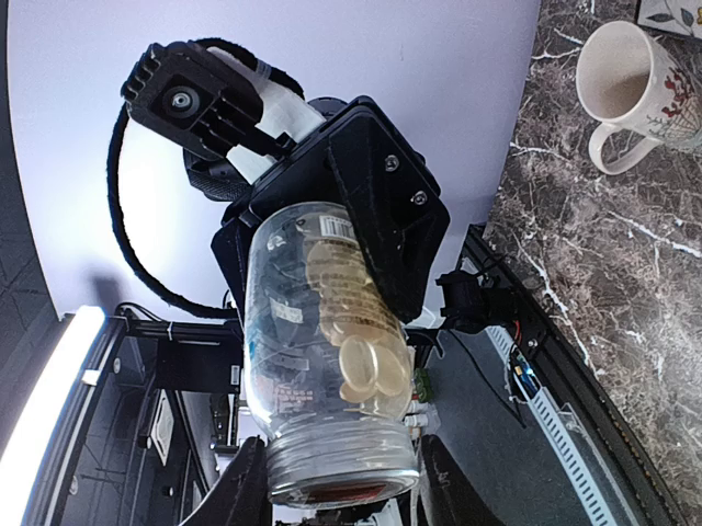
Input: distance camera the spot at [373, 215]
Output: ~4.8 in
Input: How far back from the lens is the spot at [108, 214]?
Output: ~24.6 in
Input: What's the distance from my viewpoint to the spot at [83, 500]?
Output: ~118.5 in
Input: What's the straight distance from the spot at [83, 500] over to the spot at [498, 218]?
Output: ~192.3 in
Input: Which is the closer of the two, the spot at [139, 437] or the spot at [498, 218]?
Output: the spot at [498, 218]
Input: If I'm looking through this camera, how far away is the spot at [547, 24]?
Output: ~18.0 in
